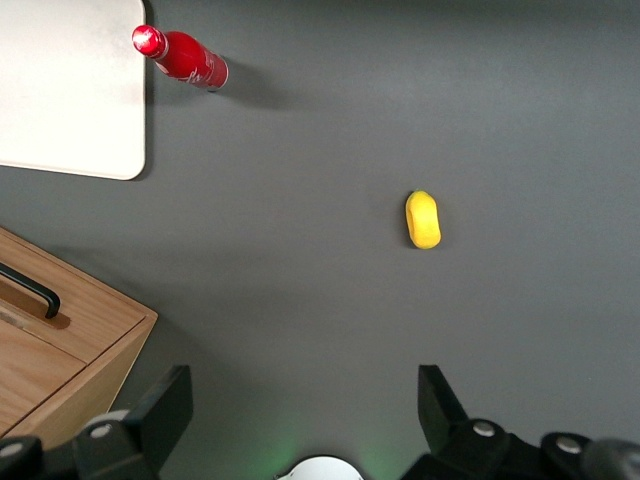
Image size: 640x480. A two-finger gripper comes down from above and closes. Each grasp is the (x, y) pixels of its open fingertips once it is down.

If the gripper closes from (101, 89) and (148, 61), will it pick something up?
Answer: No

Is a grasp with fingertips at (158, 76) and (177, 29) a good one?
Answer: Yes

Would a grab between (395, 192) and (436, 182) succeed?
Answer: No

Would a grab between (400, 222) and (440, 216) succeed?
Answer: Yes

